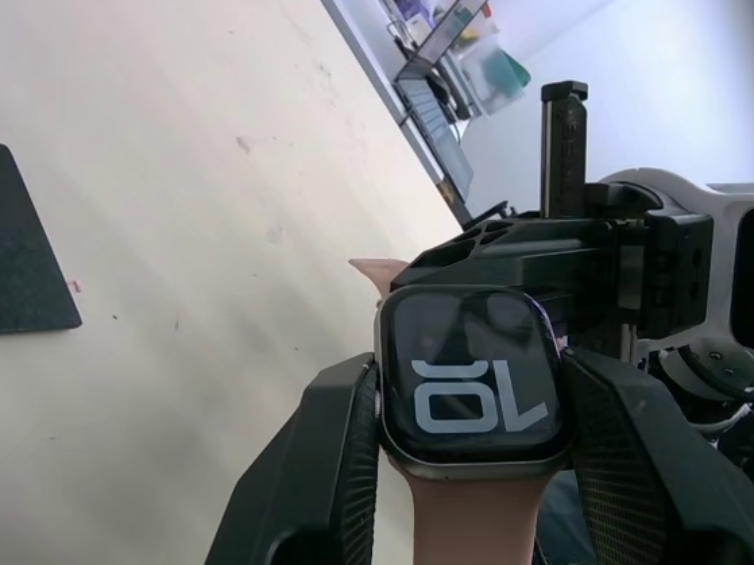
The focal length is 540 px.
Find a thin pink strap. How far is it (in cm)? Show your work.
Pixel: (475, 526)
Edge pixels: (414, 555), (530, 557)
Apparent size = √((530 - 414)² + (557 - 555)²) = 116 px
Actual size ≈ 2.0 cm
Depth = focal length × actual size / apparent size = 540 × 2.0 / 116 = 9.3 cm
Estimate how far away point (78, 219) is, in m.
0.170
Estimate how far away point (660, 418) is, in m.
0.070
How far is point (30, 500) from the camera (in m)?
0.124
